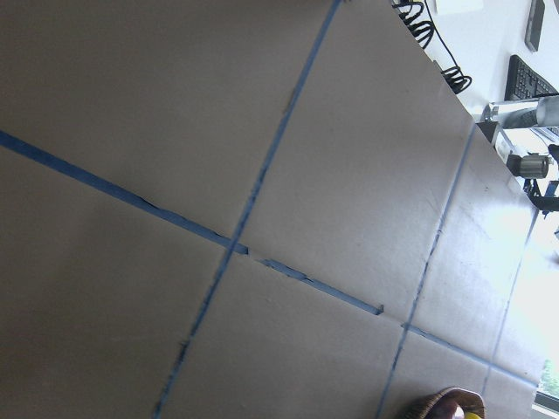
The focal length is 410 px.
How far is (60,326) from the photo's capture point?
1.100 feet

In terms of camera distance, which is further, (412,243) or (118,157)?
(412,243)

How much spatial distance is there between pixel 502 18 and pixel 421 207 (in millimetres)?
657

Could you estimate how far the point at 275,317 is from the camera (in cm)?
48.7

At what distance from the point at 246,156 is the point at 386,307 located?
1.152 feet

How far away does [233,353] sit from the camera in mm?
452

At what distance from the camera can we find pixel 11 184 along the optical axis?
305 mm

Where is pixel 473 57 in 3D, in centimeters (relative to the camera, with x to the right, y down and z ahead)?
(44.2, -35.3, 92.4)

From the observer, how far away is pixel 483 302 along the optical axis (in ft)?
2.840

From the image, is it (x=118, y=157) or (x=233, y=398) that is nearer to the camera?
(x=118, y=157)

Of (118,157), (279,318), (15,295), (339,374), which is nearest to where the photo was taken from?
(15,295)

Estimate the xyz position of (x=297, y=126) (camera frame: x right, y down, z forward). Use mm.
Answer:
(21, -102, 482)

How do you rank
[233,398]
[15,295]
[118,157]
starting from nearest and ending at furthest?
[15,295] < [118,157] < [233,398]

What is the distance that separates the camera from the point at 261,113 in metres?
0.447

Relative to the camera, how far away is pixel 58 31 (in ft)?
1.032

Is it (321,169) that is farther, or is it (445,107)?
(445,107)

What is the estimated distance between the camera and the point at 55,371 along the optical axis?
13.24 inches

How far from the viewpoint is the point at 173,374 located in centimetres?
40.7

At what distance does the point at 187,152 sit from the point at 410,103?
38.7 centimetres

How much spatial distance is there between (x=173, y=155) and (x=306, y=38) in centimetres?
22.1

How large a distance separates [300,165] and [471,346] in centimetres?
61.8

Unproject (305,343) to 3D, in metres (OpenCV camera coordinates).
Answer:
(0.033, 0.170, 0.525)

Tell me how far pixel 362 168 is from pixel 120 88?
33.6 centimetres
